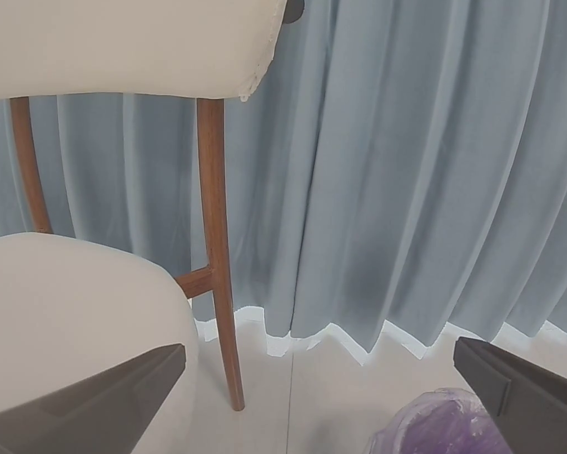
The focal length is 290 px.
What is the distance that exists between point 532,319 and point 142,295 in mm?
1012

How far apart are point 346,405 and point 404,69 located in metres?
0.72

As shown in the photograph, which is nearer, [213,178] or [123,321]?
[123,321]

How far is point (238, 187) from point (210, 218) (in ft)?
0.90

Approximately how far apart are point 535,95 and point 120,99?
0.94 m

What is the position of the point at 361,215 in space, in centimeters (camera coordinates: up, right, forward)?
(2.5, 17.5, 63.2)

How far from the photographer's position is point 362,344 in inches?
27.89

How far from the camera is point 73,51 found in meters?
0.23

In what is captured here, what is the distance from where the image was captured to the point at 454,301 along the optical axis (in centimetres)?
64.6

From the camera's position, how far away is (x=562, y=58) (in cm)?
38.8

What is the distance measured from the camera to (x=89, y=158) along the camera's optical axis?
0.60m

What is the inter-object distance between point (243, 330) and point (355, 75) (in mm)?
676

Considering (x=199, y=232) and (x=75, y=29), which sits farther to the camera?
(x=199, y=232)

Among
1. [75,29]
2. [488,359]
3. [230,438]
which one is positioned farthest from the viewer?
[230,438]

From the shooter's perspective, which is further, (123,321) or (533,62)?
(533,62)

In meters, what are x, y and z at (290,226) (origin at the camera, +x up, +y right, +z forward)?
(0.000, 0.014, 0.569)

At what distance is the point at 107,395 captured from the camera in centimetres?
6.0

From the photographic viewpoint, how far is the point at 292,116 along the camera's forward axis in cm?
48.7

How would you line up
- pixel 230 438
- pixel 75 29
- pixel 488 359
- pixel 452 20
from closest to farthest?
pixel 488 359 < pixel 75 29 < pixel 452 20 < pixel 230 438

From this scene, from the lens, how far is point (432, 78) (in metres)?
0.42

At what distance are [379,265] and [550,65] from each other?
1.999ft

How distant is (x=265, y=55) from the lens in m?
0.15

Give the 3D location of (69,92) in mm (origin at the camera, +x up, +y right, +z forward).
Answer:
(153, -259, 280)
